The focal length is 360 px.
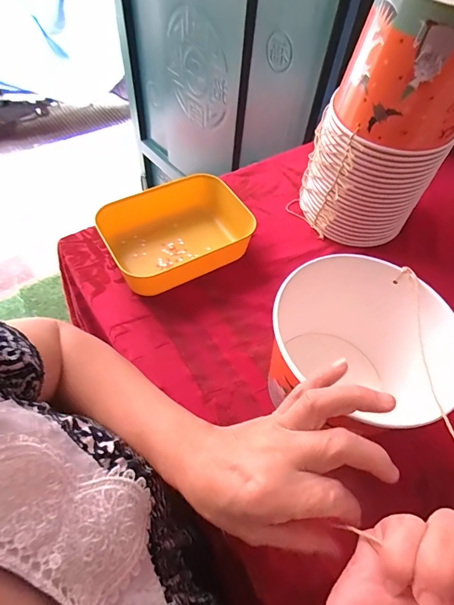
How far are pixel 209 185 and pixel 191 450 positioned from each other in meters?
0.381

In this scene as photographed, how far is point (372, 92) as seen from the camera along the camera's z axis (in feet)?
1.300

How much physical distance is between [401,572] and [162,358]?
303mm

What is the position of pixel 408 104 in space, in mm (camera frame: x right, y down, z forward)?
(195, -212, 386)

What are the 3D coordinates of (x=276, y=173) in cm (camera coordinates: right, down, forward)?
(8.7, -22.7, 63.1)

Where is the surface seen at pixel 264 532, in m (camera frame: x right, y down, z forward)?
(0.024, 0.151, 0.235)

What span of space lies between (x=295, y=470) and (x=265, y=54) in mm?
783

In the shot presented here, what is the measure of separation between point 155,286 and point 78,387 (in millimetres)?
162

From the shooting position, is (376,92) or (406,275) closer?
(406,275)

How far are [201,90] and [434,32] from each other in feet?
2.426

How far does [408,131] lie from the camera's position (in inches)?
16.04

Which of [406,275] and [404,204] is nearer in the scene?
[406,275]

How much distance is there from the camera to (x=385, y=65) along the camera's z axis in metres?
0.376

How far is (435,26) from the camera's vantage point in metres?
0.329

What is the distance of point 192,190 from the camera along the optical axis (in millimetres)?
525

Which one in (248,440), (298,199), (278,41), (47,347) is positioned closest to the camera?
(248,440)

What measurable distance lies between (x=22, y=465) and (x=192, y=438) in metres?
0.122

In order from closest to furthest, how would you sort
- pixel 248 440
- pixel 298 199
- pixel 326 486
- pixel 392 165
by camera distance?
pixel 326 486, pixel 248 440, pixel 392 165, pixel 298 199

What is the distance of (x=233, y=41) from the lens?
76.9 cm

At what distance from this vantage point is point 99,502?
0.227 metres

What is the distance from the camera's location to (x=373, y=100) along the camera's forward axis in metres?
0.398

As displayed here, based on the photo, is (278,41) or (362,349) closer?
(362,349)

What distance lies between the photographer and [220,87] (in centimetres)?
85.6
